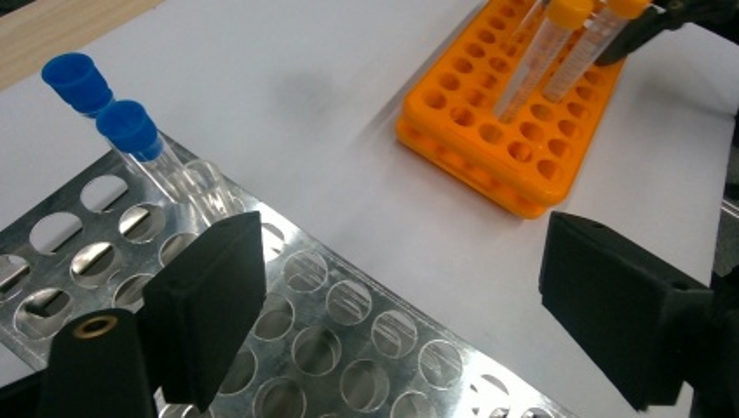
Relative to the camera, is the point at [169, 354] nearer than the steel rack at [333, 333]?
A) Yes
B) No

A) Yes

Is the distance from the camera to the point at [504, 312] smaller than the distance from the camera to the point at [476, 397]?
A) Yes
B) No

B) No

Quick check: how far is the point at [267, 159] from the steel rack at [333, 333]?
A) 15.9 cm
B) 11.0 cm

A) 15.9 cm

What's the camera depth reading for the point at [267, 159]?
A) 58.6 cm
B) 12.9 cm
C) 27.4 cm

C) 27.4 cm

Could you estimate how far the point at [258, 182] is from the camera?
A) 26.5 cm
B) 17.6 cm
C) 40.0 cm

A) 26.5 cm

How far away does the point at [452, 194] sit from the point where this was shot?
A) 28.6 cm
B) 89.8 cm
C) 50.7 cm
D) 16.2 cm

A) 28.6 cm

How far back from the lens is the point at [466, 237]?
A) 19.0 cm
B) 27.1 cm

B) 27.1 cm

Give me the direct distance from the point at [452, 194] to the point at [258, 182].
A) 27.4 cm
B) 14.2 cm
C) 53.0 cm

B) 14.2 cm

